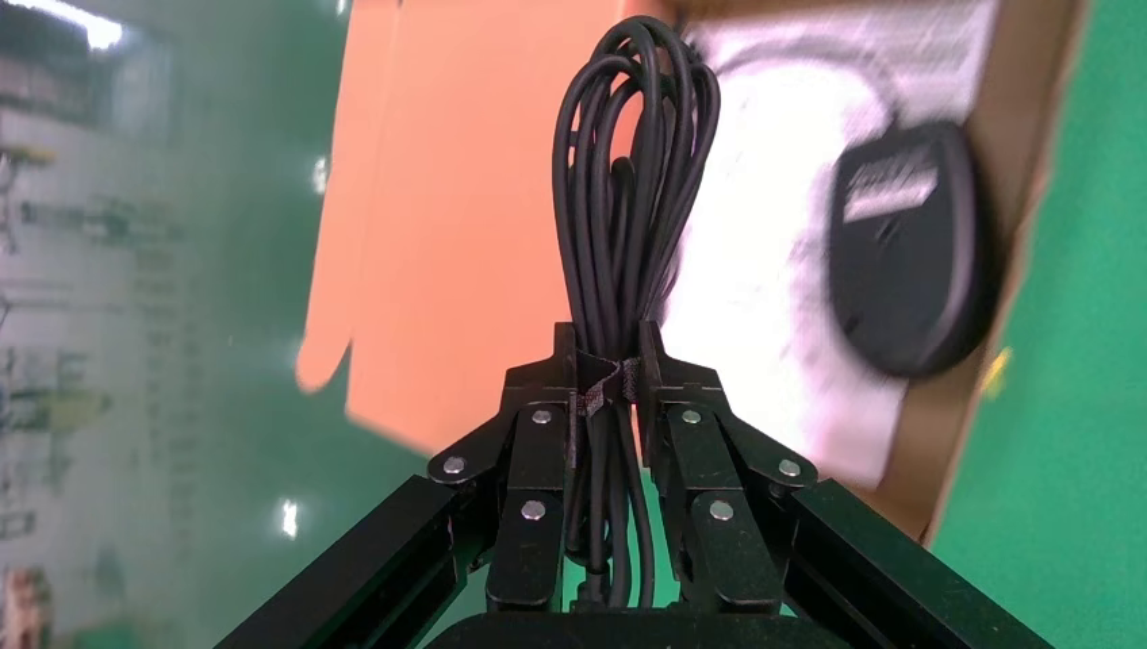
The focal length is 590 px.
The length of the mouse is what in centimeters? 10.3 cm
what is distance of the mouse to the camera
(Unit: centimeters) 22.5 cm
